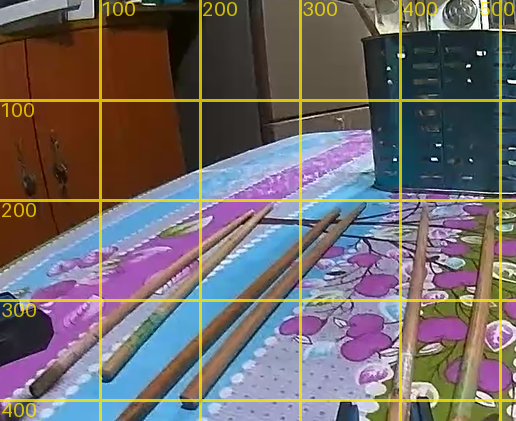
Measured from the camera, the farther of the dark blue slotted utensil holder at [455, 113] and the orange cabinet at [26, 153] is the orange cabinet.
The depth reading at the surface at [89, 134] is 0.97 meters.
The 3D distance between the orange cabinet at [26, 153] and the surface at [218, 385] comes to 0.87 meters.
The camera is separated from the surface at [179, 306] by 0.24 meters.
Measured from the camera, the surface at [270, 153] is 0.73 meters away.
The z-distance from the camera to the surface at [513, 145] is 0.31 meters.
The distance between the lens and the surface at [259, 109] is 1.10 meters.
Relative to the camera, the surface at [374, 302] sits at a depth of 0.20 meters.
